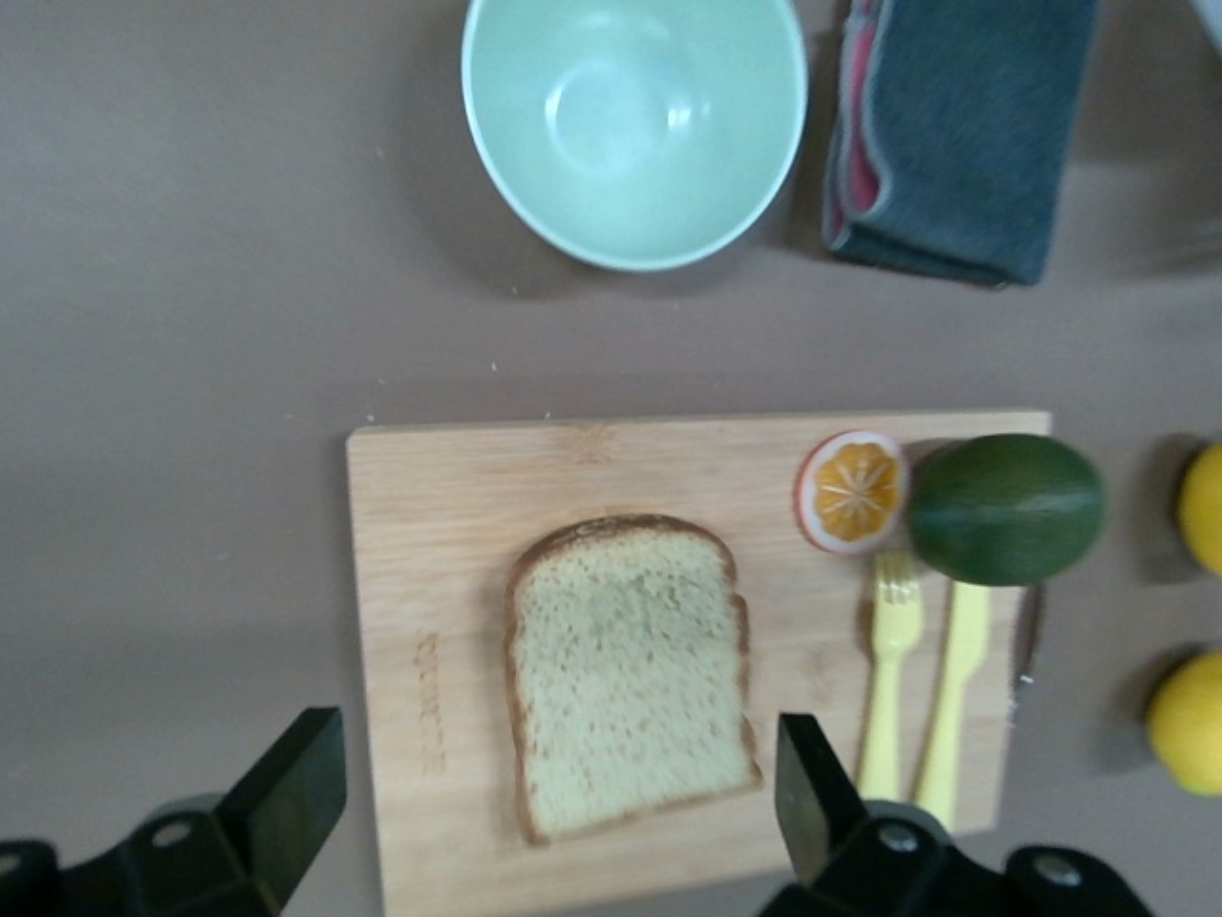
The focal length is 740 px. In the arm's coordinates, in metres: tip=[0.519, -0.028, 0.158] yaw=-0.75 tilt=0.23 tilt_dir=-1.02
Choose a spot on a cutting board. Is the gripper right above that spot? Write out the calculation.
Cutting board: at (451, 501)
Spot straight below the gripper: (505, 538)
Gap right in the image ≈ -0.022 m
Gap up in the image ≈ 0.018 m
Image right, in the arm's axes = (cos(yaw), sin(yaw)) = (cos(-0.75), sin(-0.75)) = (0.732, -0.682)
Image up, in the arm's axes = (-sin(yaw), cos(yaw)) = (0.682, 0.732)
Move = gap right × image right + gap up × image up = -0.022 × (0.732, -0.682) + 0.018 × (0.682, 0.732) = (-0.004, 0.028) m
Target = tip + move = (0.519, -0.028) + (-0.004, 0.028) = (0.515, 0.000) m
Distance to move = √((-0.004)² + 0.028²) = 0.028 m
Lined up (within 0.02 m)? 0.028 ≥ 0.02, so no
